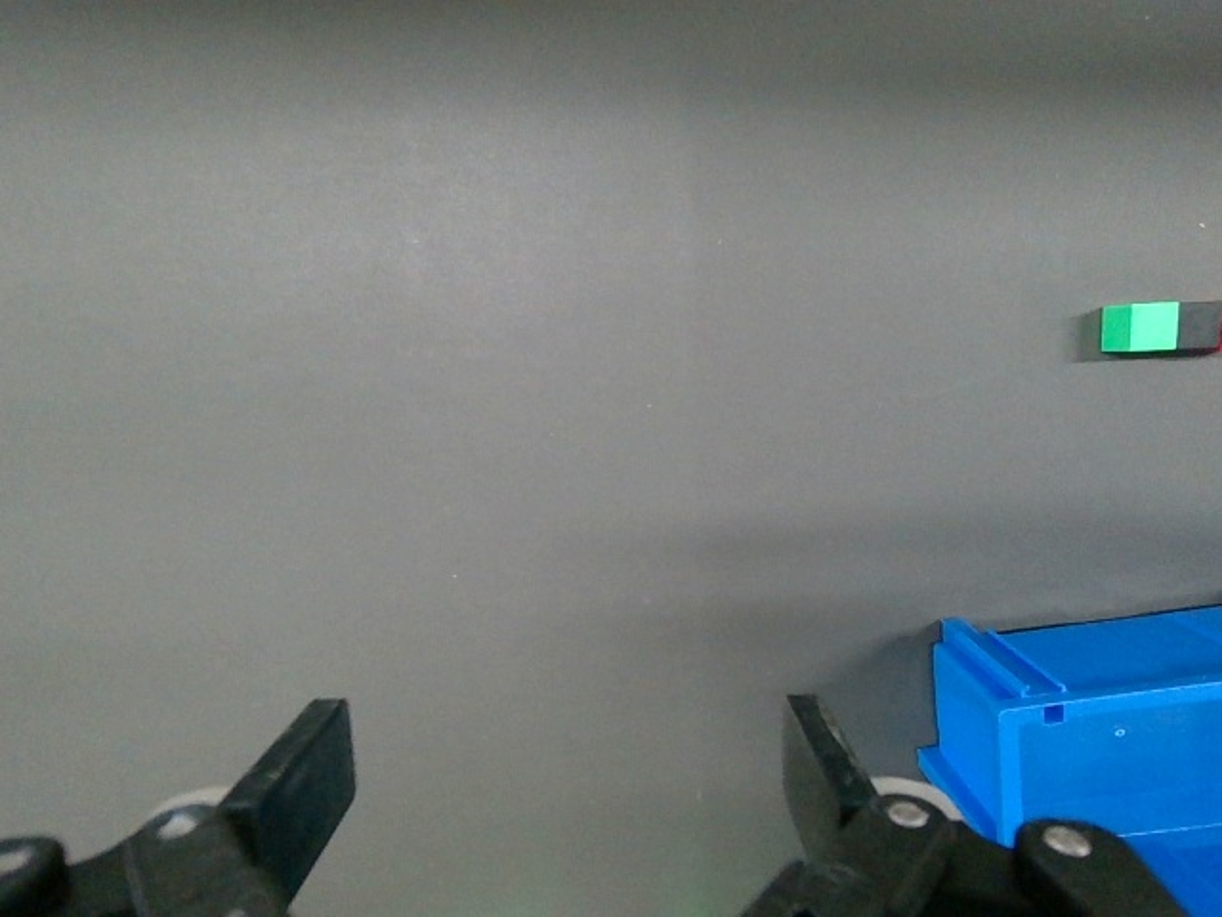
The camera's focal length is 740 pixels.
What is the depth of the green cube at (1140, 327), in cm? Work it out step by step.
Physical size ≈ 3.5 cm
Edge pixels: (1140, 304), (1140, 352)
Size in pixels = 352 - 304 = 48 px
Depth = focal length · physical size / size in pixels = 740 · 3.5 / 48 = 54.0 cm
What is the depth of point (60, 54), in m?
0.539
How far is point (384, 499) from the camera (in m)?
0.598
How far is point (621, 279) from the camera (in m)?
0.569
